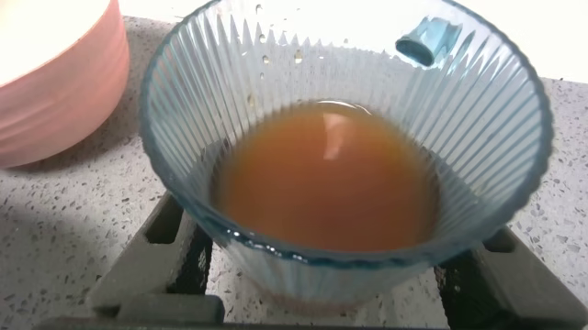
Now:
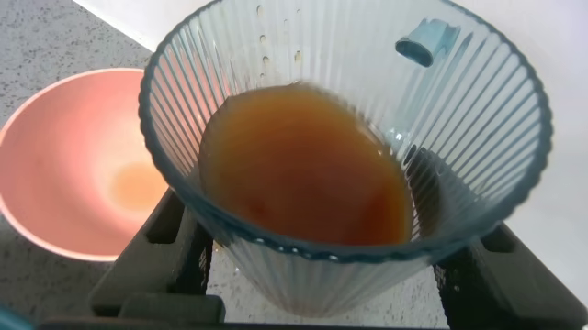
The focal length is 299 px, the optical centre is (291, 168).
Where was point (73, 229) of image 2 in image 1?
out of view
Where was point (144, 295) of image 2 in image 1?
on the gripper
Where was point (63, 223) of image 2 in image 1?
out of view
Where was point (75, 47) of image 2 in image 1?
out of view
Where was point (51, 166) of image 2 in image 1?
out of view
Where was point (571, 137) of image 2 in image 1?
out of view
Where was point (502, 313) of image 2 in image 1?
on the gripper
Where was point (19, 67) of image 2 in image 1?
out of view
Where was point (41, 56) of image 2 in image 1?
out of view
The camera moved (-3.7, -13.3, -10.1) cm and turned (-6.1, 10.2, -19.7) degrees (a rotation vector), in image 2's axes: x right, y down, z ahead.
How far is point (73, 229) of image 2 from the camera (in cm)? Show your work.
Same point in image 1: out of view, so can't triangulate
Depth by eye ≈ 20.6 cm
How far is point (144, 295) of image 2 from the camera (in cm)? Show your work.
Same point in image 1: it moves with the camera, so can't triangulate
Depth by eye ≈ 6.3 cm
